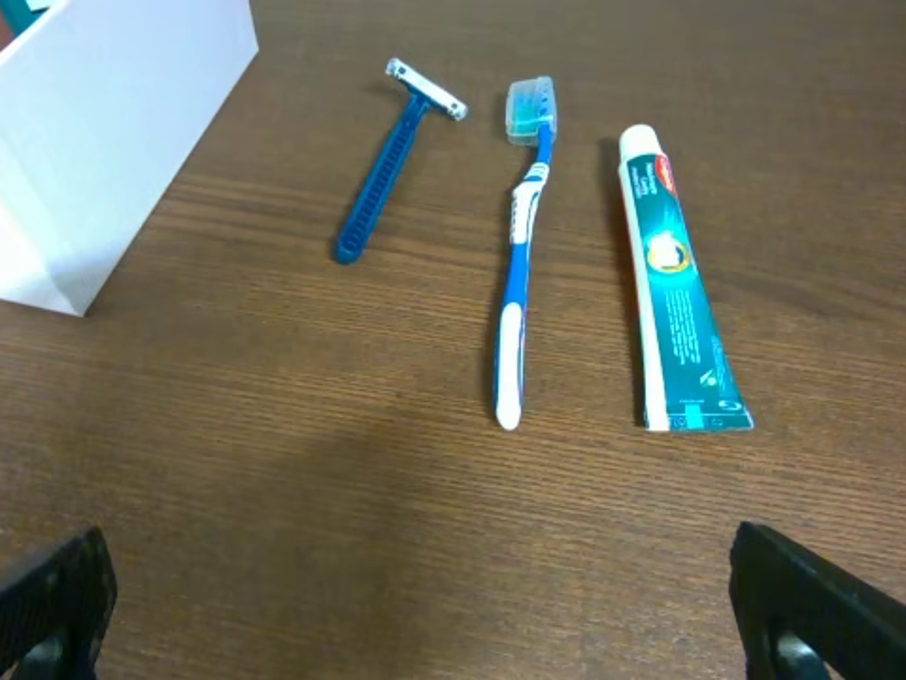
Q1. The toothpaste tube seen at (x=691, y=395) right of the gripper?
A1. yes

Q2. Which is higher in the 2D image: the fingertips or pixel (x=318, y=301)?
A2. pixel (x=318, y=301)

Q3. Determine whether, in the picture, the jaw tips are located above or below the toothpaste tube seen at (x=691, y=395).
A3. below

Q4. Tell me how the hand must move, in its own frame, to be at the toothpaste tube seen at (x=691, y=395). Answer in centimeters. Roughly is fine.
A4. right by 10 cm; down by 3 cm; forward by 11 cm

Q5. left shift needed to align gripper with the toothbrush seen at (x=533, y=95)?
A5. no

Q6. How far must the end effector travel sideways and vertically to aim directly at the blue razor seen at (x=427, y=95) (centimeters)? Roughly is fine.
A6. right by 1 cm; up by 5 cm

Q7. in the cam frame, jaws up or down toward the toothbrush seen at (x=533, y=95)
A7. up

